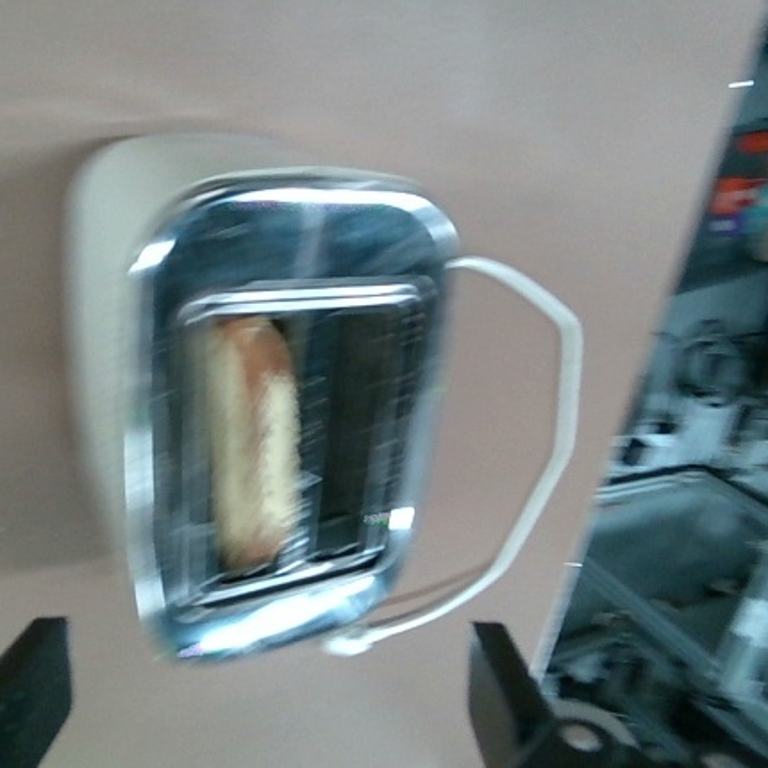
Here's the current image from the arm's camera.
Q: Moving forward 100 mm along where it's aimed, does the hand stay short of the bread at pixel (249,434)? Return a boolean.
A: true
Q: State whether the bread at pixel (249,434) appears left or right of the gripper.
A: left
